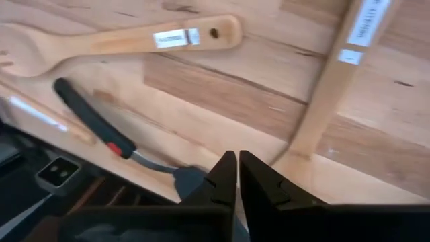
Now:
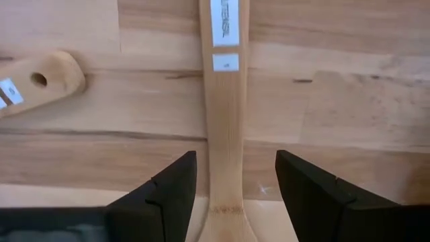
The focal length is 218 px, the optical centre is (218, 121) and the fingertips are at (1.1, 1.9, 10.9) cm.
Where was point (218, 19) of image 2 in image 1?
[360, 24]
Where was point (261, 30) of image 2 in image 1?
[388, 37]
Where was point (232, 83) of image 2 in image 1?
[347, 72]
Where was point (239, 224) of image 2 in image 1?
[303, 168]
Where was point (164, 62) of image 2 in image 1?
[302, 42]
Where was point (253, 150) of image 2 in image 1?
[338, 122]
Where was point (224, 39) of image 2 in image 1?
[358, 39]
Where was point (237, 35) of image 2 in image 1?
[370, 39]
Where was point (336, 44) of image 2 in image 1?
out of view
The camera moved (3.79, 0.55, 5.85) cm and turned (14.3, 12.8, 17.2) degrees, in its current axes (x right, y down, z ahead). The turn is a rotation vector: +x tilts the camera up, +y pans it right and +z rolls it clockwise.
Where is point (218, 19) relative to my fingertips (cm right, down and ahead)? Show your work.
In image 1: (360, 24)
Lens distortion: small
With the camera's turn undone = (360, 24) rotated by (-14.3, -12.8, -17.2) degrees = (270, 65)
Disparity in x = 270 - 218 = 52 px
Pixels from centre = 270 - 218 = 52 px
Depth = (focal length * move right - pixels from centre * move ahead) / disparity = (218 * 3.79 - 52 * 5.85) / 52 = (826.22 - 304.2) / 52 = 522.02 / 52 = 10.0 cm
Right of the camera = (x - centre x) * depth / focal length = (218 - 218) * 10.0 / 218 = 0.0 cm
Down from the camera = (y - centre y) * depth / focal length = (19 - 121) * 10.0 / 218 = -4.7 cm
From the fingertips = (right, down, depth) - fingertips = (0.0, -4.7, 10.0) - (1.1, 1.9, 10.9) = (-1.1, -6.6, -0.9) cm
Between the fingers? no
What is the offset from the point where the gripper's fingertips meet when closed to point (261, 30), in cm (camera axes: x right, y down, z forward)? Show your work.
In image 1: (388, 37)
Lens distortion: small
With the camera's turn undone = (388, 37) rotated by (-14.3, -12.8, -17.2) degrees = (294, 70)
Disparity in y = 70 - 30 = 40 px
Pixels from centre = 70 - 121 = -51 px
Depth = (focal length * move down - pixels from centre * move ahead) / disparity = (218 * 0.55 - (-51) * 5.85) / 40 = (119.9 - (-298.35)) / 40 = 418.25 / 40 = 10.5 cm
Right of the camera = (x - centre x) * depth / focal length = (261 - 218) * 10.5 / 218 = 2.1 cm
Down from the camera = (y - centre y) * depth / focal length = (30 - 121) * 10.5 / 218 = -4.4 cm
From the fingertips = (right, down, depth) - fingertips = (2.1, -4.4, 10.5) - (1.1, 1.9, 10.9) = (1.0, -6.3, -0.4) cm
Between the fingers? no
